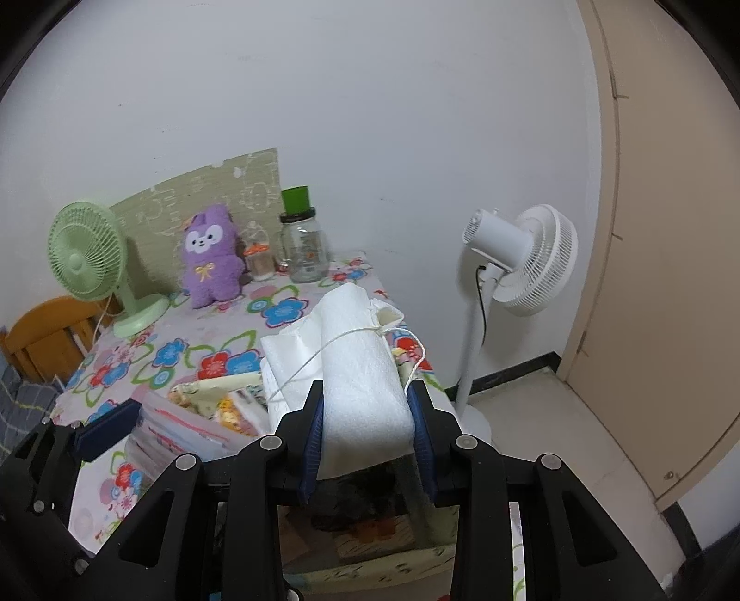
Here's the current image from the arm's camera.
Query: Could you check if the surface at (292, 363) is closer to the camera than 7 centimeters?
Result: no
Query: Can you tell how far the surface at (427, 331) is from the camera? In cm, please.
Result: The depth is 88.6 centimeters.
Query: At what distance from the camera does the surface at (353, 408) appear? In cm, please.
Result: It's 10.0 centimeters away.
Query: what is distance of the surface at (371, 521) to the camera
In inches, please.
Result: Around 6.2 inches.
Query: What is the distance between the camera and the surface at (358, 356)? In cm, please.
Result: Approximately 11.5 centimeters.
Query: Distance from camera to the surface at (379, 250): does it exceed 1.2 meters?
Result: no
